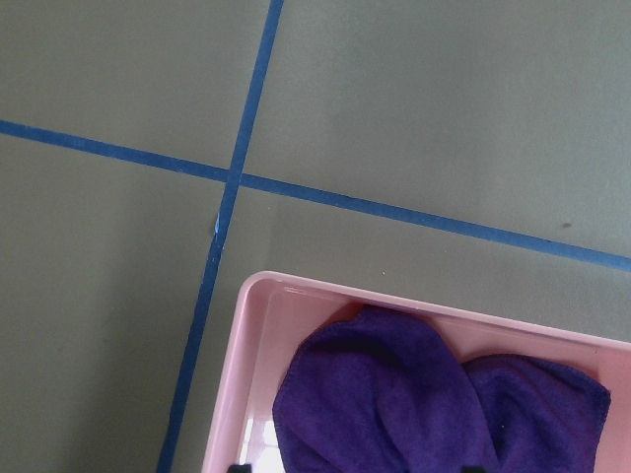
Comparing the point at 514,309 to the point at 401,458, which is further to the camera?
the point at 514,309

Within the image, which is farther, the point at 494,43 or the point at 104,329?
the point at 494,43

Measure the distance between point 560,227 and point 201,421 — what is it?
314 millimetres

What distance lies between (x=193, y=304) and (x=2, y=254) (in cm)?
14.9

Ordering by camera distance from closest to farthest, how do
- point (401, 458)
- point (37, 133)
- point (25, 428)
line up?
point (401, 458)
point (25, 428)
point (37, 133)

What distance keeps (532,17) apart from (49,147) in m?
0.403

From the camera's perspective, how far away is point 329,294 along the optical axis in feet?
1.130

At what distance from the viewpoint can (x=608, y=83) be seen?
0.374m

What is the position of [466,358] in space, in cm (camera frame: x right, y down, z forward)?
(11.3, 9.3, 34.5)

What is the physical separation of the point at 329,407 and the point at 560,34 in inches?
13.82

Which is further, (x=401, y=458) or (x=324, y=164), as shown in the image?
(x=324, y=164)

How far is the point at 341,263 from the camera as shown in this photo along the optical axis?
13.84 inches

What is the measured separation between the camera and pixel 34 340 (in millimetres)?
337

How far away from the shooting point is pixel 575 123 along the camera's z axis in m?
0.370

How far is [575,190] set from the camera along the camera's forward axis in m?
0.364

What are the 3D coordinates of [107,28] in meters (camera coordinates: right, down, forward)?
(-0.166, -0.165, 0.362)

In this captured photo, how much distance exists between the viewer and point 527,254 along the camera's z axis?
0.357 meters

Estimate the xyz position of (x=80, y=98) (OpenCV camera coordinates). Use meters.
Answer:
(-0.185, -0.107, 0.356)

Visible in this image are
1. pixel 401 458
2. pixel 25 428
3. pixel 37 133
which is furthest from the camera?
pixel 37 133

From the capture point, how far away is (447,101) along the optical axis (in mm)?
367

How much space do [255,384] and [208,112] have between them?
0.696 ft

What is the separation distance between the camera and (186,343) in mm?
341

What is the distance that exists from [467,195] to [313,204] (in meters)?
0.122
